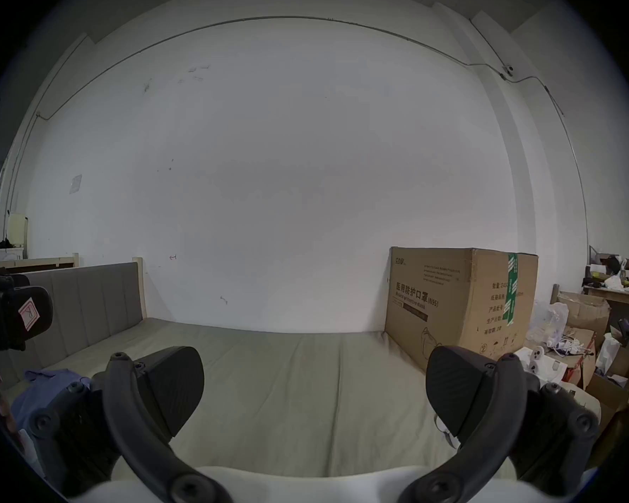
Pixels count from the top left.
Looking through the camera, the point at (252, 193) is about 1014 millimeters away.
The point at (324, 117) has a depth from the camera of 1037 millimeters.
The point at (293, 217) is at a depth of 1036 millimeters.
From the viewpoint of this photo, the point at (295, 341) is 923 millimeters away.
